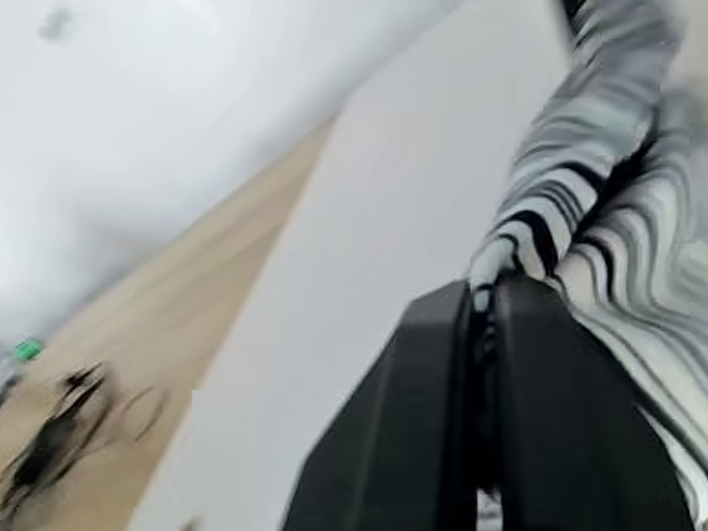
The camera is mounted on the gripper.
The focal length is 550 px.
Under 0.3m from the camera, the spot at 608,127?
Yes.
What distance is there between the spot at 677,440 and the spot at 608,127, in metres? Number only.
0.122
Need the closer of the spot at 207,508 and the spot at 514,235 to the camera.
spot at 514,235
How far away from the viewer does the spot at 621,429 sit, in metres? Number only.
0.057
